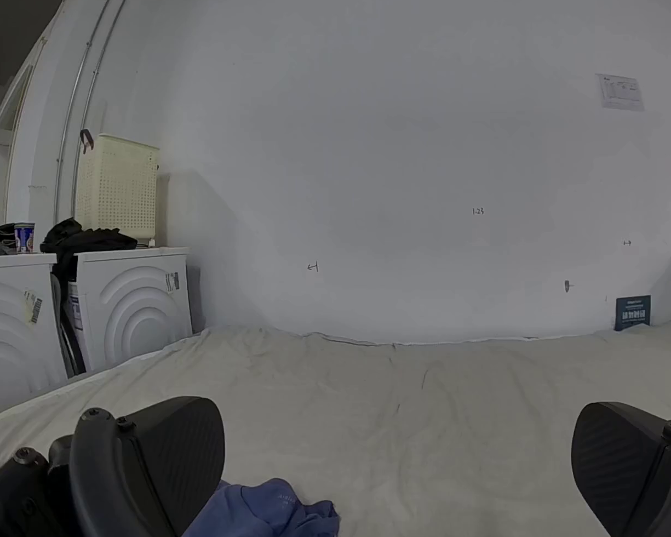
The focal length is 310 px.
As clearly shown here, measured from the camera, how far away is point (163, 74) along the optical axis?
157.0cm

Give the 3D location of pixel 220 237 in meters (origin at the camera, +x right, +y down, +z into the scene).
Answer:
(-0.547, -0.137, 1.426)

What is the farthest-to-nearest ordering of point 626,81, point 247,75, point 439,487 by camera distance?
point 247,75, point 626,81, point 439,487

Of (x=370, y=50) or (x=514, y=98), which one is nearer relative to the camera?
(x=514, y=98)

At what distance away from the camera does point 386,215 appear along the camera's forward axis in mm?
1139

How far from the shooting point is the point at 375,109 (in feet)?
3.68

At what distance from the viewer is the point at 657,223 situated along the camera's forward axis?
2.459 ft

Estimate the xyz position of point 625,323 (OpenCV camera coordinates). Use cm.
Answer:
(109.5, 24.3, 82.8)

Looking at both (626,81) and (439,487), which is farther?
(626,81)

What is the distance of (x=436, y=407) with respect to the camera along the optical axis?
58.2 cm

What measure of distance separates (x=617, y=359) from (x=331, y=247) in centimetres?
106.2

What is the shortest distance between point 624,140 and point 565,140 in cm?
28.0

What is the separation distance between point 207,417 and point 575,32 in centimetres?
161.8

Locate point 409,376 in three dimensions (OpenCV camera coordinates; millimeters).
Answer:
(180, 280, 755)

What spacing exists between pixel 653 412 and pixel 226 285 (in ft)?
5.12

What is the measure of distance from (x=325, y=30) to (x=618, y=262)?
1.62m

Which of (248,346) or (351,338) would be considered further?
(351,338)

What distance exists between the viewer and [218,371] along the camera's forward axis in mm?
818

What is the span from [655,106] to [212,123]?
2079mm

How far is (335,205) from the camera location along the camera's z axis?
3.966 ft

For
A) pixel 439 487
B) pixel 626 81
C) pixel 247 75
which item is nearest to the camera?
pixel 439 487

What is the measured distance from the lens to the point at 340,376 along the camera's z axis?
78.8 cm

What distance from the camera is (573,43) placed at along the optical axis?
2.605 ft
